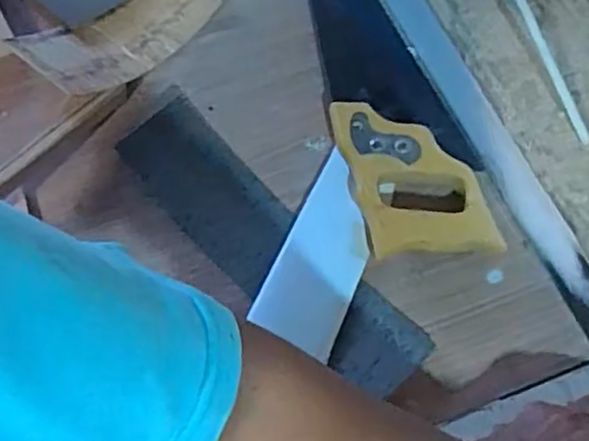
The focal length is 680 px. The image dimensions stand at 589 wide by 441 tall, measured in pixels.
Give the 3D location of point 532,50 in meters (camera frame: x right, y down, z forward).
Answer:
(0.180, -0.129, 0.510)

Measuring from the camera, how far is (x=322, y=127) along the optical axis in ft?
1.858

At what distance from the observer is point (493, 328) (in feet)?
1.614

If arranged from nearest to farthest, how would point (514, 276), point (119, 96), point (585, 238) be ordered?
point (585, 238)
point (514, 276)
point (119, 96)

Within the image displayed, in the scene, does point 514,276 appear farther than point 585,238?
Yes

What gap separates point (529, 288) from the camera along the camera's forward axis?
1.652 feet

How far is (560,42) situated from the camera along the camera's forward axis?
1.713ft

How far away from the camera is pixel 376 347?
483mm

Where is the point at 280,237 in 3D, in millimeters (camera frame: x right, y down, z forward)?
(-11, 12, 520)

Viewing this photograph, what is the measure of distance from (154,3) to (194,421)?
1.600 ft

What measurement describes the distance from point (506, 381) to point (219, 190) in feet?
0.830

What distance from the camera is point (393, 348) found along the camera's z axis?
19.00 inches

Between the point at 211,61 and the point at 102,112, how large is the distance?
107 millimetres

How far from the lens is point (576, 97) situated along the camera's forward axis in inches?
19.51

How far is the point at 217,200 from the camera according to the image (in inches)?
20.97

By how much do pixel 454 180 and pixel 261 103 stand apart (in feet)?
0.576

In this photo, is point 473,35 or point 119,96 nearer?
point 473,35

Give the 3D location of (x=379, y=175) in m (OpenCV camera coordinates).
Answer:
(0.066, -0.035, 0.523)

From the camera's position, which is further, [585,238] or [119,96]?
[119,96]

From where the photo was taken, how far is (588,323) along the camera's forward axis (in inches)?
19.83

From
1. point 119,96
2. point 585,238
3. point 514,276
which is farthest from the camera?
point 119,96

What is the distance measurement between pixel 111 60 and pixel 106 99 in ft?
0.162

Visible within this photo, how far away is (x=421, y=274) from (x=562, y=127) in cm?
14.7
